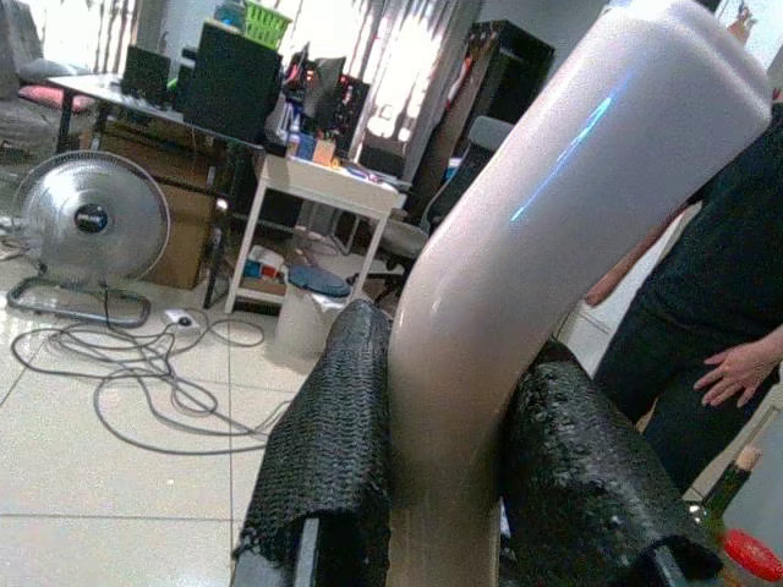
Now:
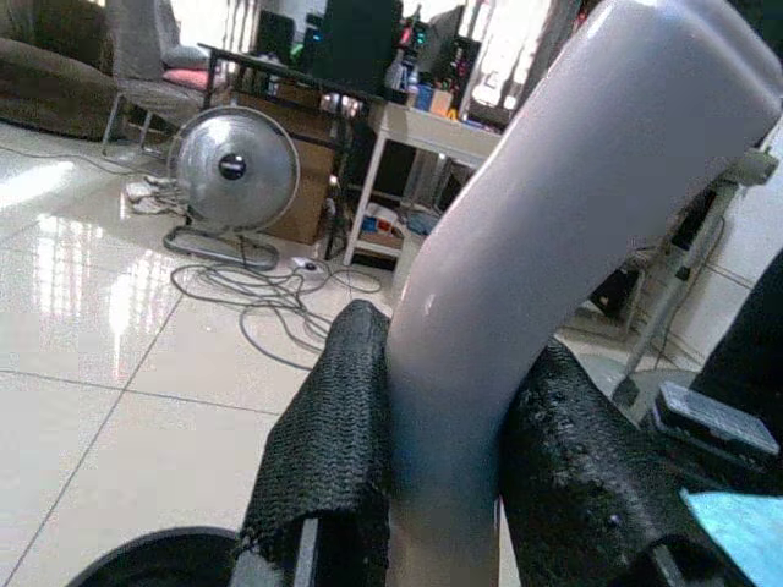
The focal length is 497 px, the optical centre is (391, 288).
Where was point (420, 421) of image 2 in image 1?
moved
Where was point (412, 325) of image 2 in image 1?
moved
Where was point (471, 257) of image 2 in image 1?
moved
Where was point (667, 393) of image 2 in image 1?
hidden
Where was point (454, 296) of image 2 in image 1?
moved
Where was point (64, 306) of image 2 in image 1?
out of view
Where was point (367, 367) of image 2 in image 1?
on the gripper
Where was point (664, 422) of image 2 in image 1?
hidden
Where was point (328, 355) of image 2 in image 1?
on the gripper
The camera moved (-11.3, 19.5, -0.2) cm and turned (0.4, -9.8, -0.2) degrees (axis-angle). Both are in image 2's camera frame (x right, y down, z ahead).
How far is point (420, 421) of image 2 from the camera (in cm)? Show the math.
Same point in image 1: it moved, so can't triangulate
Depth: about 7.2 cm
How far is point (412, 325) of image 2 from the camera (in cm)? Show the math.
Same point in image 1: it moved, so can't triangulate
Depth: about 7.2 cm
